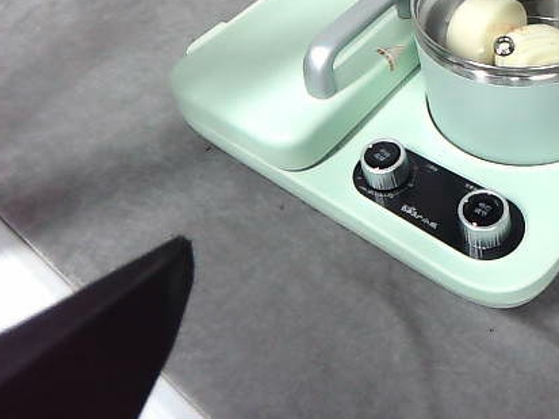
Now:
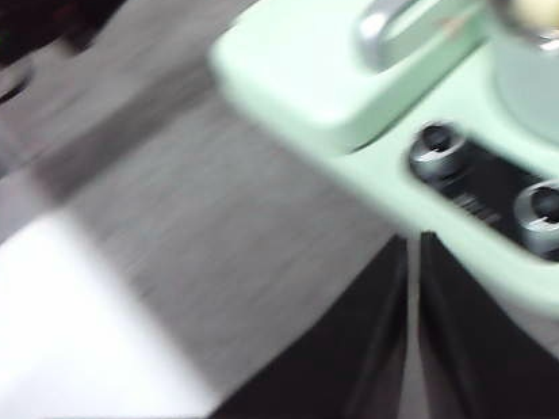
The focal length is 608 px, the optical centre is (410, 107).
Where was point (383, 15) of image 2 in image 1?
[329, 45]
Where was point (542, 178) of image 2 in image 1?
[473, 188]
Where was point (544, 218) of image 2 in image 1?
[477, 223]
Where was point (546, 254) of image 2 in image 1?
[480, 253]
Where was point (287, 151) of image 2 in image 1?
[240, 172]
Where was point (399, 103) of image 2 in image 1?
[347, 126]
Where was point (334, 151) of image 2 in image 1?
[289, 168]
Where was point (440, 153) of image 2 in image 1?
[385, 169]
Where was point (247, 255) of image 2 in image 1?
[206, 271]
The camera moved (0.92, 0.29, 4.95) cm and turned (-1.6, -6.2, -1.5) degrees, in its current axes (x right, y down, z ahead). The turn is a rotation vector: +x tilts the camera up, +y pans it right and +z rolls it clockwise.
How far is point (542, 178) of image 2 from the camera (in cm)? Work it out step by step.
Same point in image 1: (473, 188)
Lens distortion: small
Corrected for the turn = (473, 188) rotated by (1.6, 6.2, 1.5) degrees = (538, 175)
Shift in x = 538 - 542 = -4 px, too small to triangulate
Depth ≈ 36.9 cm
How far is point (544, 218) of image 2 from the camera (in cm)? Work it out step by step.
Same point in image 1: (477, 223)
Lens distortion: small
Corrected for the turn = (477, 223) rotated by (1.6, 6.2, 1.5) degrees = (541, 210)
Shift in y = 210 - 218 = -8 px, too small to triangulate
Depth ≈ 33.5 cm
